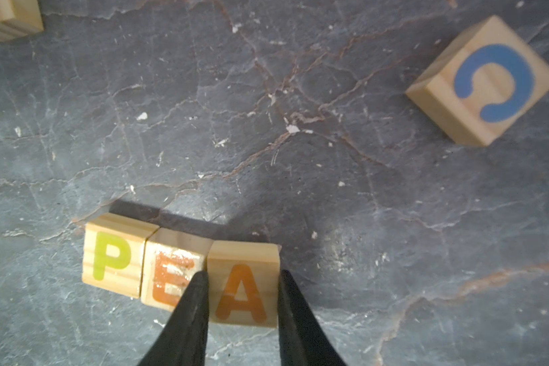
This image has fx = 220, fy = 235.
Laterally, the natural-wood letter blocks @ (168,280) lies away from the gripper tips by 4 cm to the left.
